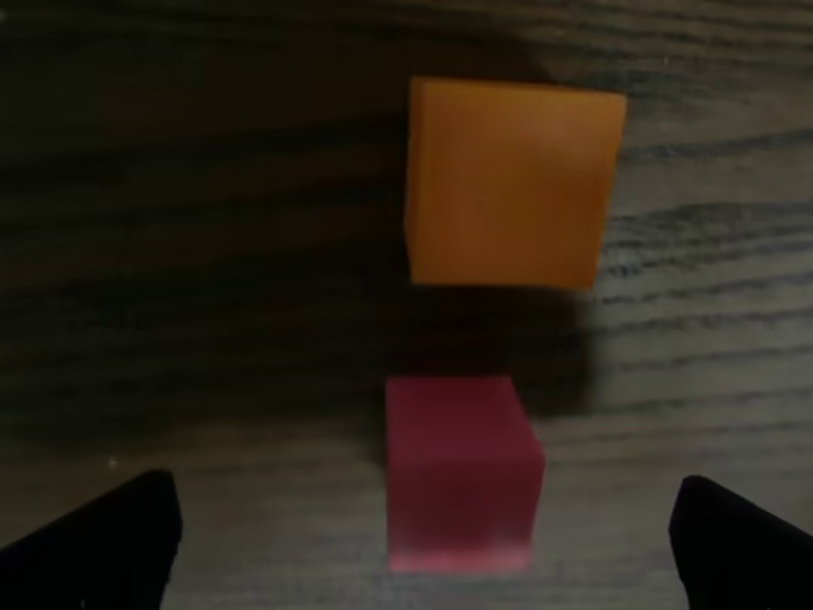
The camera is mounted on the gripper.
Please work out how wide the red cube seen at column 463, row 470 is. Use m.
0.025 m

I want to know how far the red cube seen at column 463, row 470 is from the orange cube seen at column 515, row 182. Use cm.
4.5 cm

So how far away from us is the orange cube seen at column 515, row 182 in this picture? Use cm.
7.0 cm

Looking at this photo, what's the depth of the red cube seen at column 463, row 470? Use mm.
87 mm

